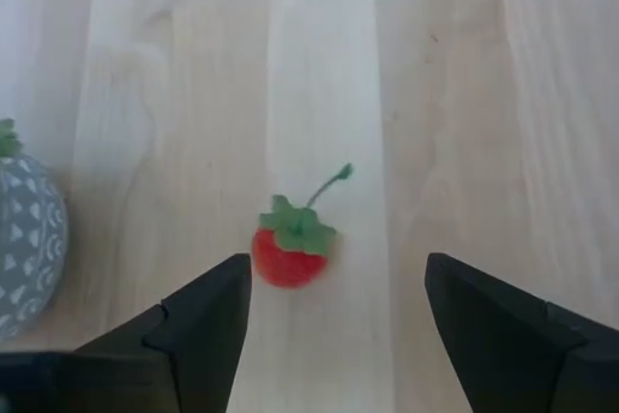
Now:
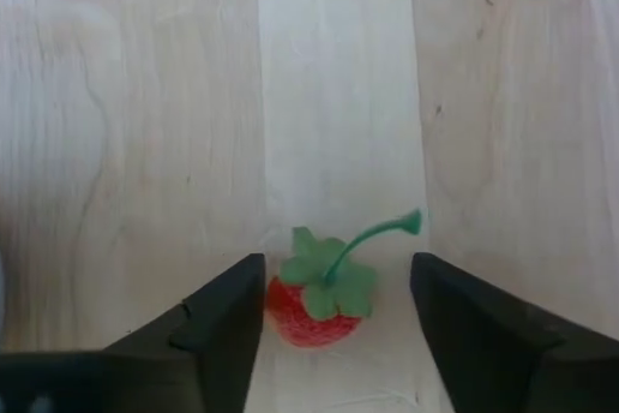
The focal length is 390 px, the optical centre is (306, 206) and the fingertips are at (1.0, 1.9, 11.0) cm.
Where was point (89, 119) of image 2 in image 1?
[140, 123]
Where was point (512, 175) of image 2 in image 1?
[449, 164]
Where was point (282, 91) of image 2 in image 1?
[279, 103]
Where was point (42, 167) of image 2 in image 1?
[104, 157]
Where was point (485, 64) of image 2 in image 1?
[429, 82]
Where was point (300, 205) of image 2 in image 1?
[289, 183]
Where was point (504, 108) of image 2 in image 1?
[443, 114]
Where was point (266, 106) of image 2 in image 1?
[268, 113]
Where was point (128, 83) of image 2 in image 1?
[171, 98]
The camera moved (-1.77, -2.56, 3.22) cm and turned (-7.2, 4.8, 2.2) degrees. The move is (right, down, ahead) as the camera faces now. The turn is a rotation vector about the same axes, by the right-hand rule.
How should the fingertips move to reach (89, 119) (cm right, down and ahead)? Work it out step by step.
Same point in image 1: (140, 123)
Lens distortion: small
With the camera's turn undone = (140, 123) rotated by (7.2, -4.8, -2.2) degrees = (89, 73)
Shift in y = 73 - 119 = -46 px
Pixels from centre = 73 - 206 = -133 px
Depth = (focal length * move down - pixels from centre * move ahead) / shift = (390 * (-2.56) - (-133) * 3.22) / (-46) = (-998.4 - (-428.26)) / (-46) = -570.14 / (-46) = 12.4 cm
Right of the camera = (x - centre x) * depth / focal length = (89 - 306) * 12.4 / 390 = -6.9 cm
Down from the camera = (y - centre y) * depth / focal length = (119 - 206) * 12.4 / 390 = -2.8 cm
From the fingertips = (right, down, depth) - fingertips = (-6.9, -2.8, 12.4) - (1.0, 1.9, 11.0) = (-7.9, -4.7, 1.4) cm
Between the fingers? no
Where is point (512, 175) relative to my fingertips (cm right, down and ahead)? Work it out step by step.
Same point in image 1: (449, 164)
Lens distortion: small
With the camera's turn undone = (449, 164) rotated by (7.2, -4.8, -2.2) degrees = (413, 110)
Shift in x = 413 - 512 = -99 px
Pixels from centre = 413 - 306 = 107 px
Depth = (focal length * move right - pixels from centre * move ahead) / shift = (390 * (-1.77) - 107 * 3.22) / (-99) = (-690.3 - 344.54) / (-99) = -1034.84 / (-99) = 10.5 cm
Right of the camera = (x - centre x) * depth / focal length = (512 - 306) * 10.5 / 390 = 5.5 cm
Down from the camera = (y - centre y) * depth / focal length = (175 - 206) * 10.5 / 390 = -0.8 cm
From the fingertips = (right, down, depth) - fingertips = (5.5, -0.8, 10.5) - (1.0, 1.9, 11.0) = (4.5, -2.7, -0.5) cm
Between the fingers? no
